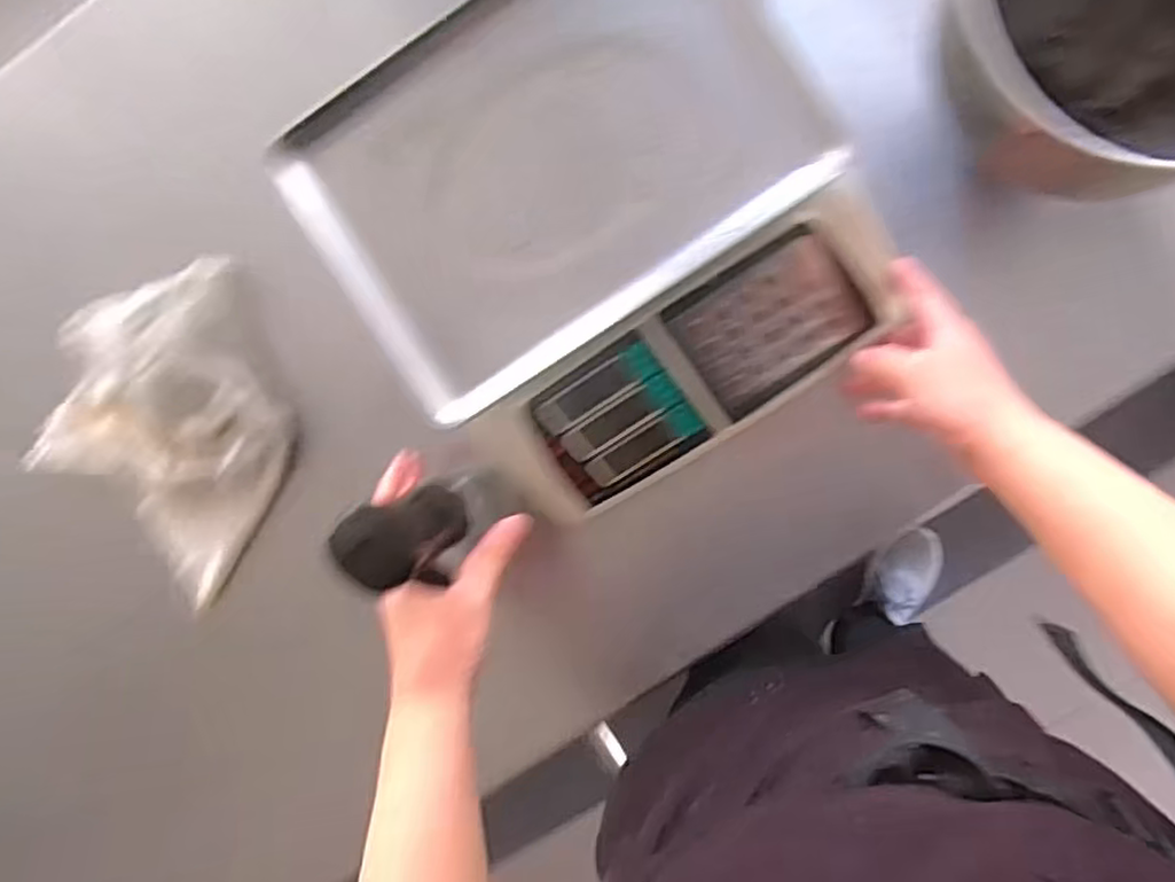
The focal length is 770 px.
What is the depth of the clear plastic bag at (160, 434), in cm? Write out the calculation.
Opposite edges: (70, 315), (281, 490)
Physical size ≈ 23.1 cm
Size in the image = √((281 − 70)² + (490 − 315)²) = 274 px
Depth = focal length × physical size ÷ size in the image = 770 × 23.1 ÷ 274 = 64.9 cm
